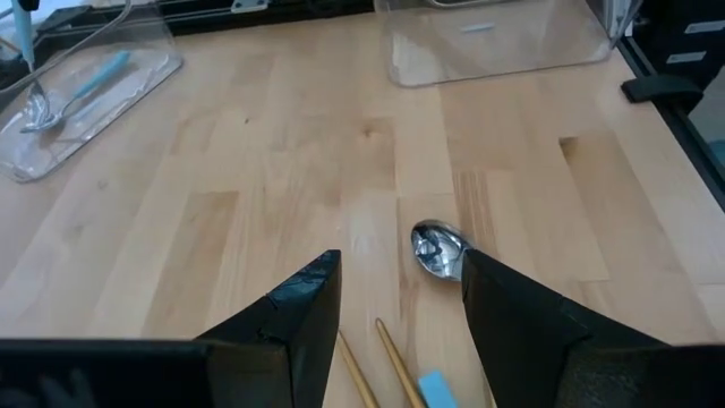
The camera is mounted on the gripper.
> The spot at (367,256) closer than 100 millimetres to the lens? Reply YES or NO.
NO
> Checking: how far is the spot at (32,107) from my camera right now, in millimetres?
431 millimetres
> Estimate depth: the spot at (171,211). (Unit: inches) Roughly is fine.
13 inches
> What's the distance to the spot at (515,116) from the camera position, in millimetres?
339 millimetres
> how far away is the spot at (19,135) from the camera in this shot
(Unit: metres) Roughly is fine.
0.41 metres
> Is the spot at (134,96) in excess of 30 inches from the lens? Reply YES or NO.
NO
